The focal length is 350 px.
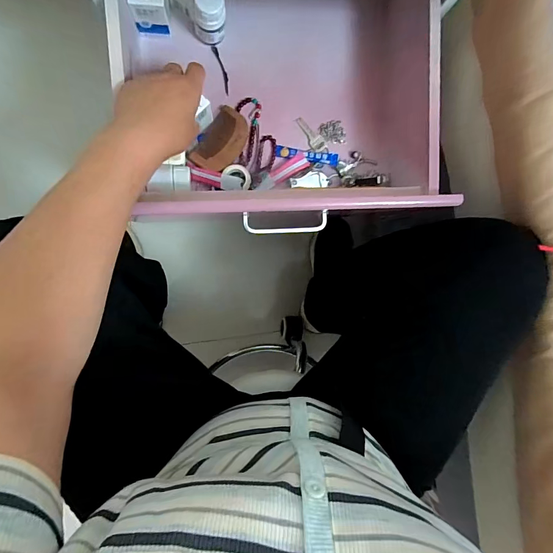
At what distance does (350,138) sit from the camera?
48.3 cm

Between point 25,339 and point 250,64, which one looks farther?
point 250,64

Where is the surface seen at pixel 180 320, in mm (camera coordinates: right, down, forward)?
(-219, 101, 808)

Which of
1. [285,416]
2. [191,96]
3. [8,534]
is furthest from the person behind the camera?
[285,416]

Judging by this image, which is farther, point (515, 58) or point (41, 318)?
point (515, 58)

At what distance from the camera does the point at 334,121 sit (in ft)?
1.560

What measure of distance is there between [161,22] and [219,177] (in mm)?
180

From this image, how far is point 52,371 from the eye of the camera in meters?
0.233

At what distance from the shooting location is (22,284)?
231 mm

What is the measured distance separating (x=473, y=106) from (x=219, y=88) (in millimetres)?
309

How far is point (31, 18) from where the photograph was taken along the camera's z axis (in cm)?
77.5

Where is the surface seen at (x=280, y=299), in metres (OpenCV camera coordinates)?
(0.010, 0.060, 0.918)

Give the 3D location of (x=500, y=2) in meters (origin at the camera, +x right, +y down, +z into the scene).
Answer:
(0.221, -0.270, 0.347)

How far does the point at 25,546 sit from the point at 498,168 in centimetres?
49.6

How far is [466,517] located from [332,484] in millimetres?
469

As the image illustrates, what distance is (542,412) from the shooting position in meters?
0.371

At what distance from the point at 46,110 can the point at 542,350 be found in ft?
3.629

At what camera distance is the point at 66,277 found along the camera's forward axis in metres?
0.246

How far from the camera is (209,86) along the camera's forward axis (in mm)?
445

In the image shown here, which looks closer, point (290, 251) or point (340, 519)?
point (340, 519)

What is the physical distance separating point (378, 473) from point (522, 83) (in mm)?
378

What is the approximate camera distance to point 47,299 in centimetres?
23.6

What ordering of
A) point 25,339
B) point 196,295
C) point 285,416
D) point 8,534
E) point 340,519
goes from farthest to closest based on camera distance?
point 196,295 > point 285,416 > point 25,339 > point 340,519 > point 8,534
